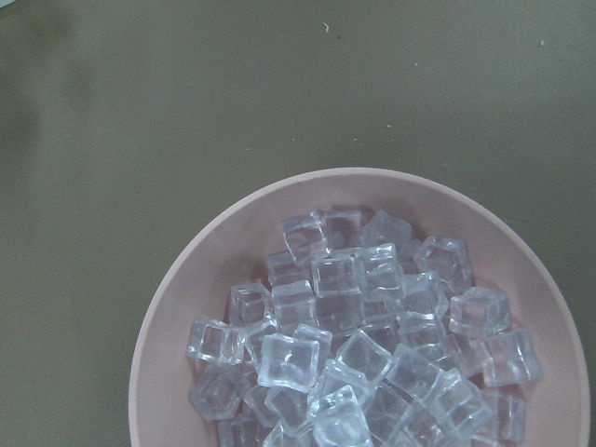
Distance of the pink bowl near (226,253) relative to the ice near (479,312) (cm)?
13.5 cm.
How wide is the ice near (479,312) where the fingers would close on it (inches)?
1.1 in.
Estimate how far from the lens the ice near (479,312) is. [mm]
226 mm.
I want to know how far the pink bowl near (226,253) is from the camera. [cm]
22.7 cm.
